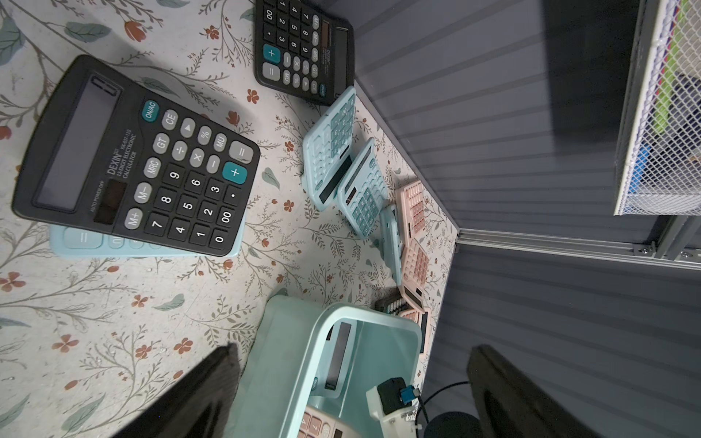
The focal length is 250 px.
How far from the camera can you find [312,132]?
283 millimetres

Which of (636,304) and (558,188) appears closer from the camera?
(558,188)

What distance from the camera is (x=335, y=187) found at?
1.366 ft

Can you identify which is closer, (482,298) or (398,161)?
(398,161)

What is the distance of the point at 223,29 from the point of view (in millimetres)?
289

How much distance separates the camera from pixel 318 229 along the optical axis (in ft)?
1.327

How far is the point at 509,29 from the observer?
317 mm

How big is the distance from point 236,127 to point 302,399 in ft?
0.943

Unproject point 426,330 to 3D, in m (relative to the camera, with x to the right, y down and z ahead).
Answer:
(0.194, 0.265, 0.622)

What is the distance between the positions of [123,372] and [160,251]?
0.118 m

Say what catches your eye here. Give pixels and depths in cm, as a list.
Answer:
- black calculator (136, 159): 20.5 cm

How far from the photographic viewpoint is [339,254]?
1.438 feet

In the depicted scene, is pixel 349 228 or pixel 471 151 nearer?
pixel 349 228

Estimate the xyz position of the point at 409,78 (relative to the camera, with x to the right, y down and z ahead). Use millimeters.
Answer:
(104, -231, 432)

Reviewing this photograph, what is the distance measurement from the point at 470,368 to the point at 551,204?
0.654 meters

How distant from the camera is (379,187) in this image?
48.0 cm

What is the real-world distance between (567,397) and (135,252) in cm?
86.1

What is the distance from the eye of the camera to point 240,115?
0.308m
